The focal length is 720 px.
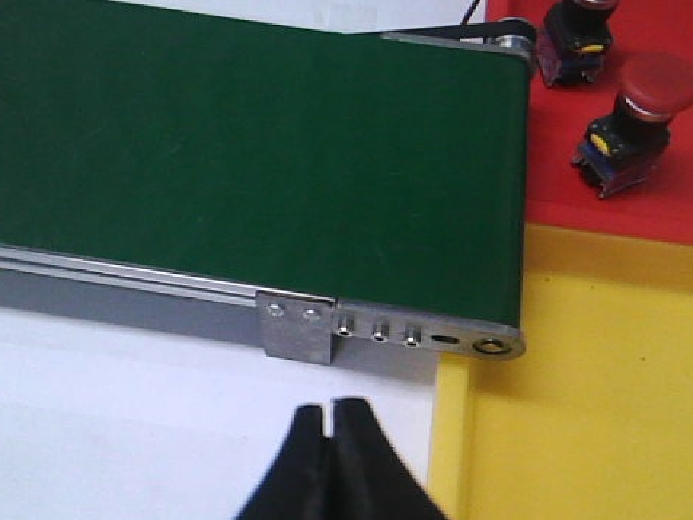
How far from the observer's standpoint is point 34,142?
0.331 meters

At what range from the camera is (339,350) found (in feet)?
1.198

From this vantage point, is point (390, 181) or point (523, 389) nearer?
point (390, 181)

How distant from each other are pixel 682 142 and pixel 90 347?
1.163 feet

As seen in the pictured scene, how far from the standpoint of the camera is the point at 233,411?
0.347 m

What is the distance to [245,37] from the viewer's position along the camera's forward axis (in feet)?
1.202

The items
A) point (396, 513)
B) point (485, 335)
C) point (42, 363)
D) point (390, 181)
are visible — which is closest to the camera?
point (396, 513)

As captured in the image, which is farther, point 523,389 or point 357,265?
point 523,389

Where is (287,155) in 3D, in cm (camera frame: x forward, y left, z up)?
(33.4, 2.8, 4.9)

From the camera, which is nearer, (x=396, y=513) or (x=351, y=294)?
(x=396, y=513)

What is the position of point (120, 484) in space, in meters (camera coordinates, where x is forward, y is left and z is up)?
(0.328, 0.104, -0.103)

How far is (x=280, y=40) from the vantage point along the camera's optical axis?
36.6 centimetres

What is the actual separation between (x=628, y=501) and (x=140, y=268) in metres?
0.242

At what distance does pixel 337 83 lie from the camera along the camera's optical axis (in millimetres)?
355

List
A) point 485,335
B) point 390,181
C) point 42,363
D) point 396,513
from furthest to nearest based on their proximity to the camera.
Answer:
point 42,363 → point 390,181 → point 485,335 → point 396,513

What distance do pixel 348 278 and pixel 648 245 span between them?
6.39 inches

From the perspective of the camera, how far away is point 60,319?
1.201 feet

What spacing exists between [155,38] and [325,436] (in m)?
0.312

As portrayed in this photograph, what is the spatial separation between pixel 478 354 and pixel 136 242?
0.514ft

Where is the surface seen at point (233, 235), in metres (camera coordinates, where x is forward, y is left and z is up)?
(0.313, 0.049, 0.011)

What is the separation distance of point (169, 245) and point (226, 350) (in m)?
0.076

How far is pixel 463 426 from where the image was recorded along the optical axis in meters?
0.322

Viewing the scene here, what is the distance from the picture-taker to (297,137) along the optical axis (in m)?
0.339
